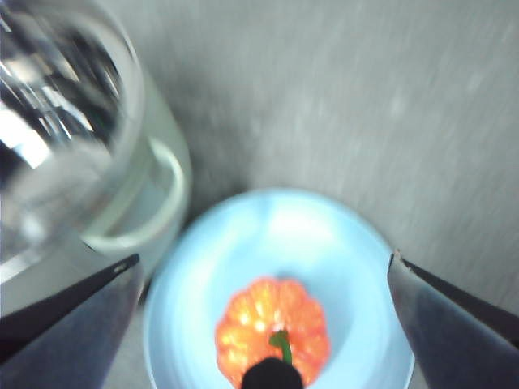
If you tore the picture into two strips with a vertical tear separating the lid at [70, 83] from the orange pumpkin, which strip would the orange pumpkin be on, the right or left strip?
right
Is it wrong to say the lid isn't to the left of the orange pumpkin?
yes
